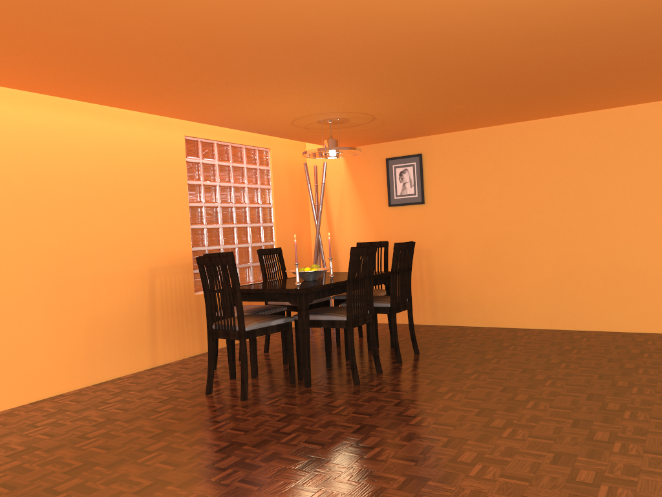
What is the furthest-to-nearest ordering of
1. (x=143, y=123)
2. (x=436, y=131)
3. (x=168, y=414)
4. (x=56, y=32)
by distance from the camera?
1. (x=436, y=131)
2. (x=143, y=123)
3. (x=168, y=414)
4. (x=56, y=32)

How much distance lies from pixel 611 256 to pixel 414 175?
1.78 metres

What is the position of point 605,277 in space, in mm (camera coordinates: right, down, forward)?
(2133, 224, 4456)

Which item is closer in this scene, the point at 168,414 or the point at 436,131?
the point at 168,414

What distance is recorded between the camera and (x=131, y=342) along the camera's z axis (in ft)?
13.0

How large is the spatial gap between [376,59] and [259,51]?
0.59m

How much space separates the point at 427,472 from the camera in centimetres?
208

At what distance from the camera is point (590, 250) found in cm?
450

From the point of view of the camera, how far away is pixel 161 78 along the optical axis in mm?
2889

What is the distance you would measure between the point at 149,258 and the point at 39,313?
0.89 metres

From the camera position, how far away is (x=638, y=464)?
2045 millimetres

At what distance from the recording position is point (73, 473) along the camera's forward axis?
2.27 m

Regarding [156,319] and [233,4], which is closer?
[233,4]

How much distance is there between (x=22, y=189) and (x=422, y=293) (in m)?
3.36

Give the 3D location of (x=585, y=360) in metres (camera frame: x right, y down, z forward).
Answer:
(1.60, 0.70, 3.60)

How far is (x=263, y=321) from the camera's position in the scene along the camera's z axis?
10.8 feet

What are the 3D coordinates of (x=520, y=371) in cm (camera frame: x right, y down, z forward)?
(113, 73, 341)

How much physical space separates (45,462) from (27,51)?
171 centimetres

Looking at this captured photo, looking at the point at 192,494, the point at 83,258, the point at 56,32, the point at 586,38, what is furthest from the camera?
the point at 83,258

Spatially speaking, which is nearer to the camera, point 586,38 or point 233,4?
point 233,4

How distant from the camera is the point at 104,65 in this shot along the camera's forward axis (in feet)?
8.59

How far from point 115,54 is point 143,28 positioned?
1.14ft

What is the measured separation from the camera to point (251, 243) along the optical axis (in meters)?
5.12
